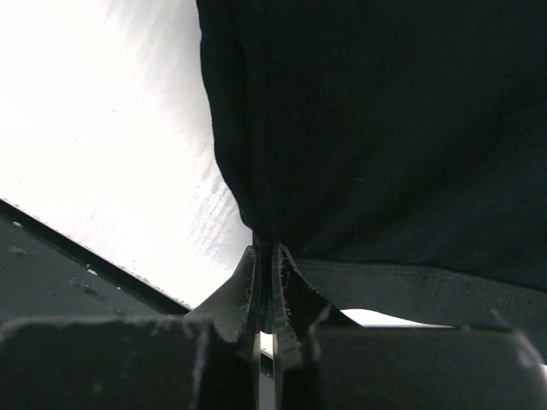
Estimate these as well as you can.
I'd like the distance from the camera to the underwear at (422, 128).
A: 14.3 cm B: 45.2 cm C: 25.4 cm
A
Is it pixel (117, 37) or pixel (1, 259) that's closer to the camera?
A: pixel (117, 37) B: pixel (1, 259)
A
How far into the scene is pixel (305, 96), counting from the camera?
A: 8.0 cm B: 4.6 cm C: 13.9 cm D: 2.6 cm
C
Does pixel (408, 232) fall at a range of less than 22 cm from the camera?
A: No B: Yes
B
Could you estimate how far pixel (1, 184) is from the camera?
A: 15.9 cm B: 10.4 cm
A
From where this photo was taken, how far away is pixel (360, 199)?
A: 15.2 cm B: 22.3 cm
A
